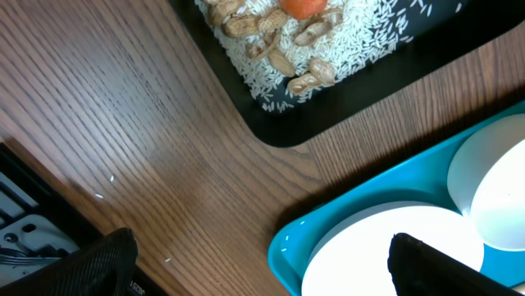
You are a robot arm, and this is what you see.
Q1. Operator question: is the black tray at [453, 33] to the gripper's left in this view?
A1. No.

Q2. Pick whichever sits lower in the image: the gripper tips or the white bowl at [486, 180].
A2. The gripper tips.

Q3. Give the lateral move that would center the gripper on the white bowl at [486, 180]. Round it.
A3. 17 cm right.

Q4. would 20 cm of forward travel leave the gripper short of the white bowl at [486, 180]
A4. No.

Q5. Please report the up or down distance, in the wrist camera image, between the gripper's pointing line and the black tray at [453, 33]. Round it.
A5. 6 cm up.

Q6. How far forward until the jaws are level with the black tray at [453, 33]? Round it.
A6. 12 cm.

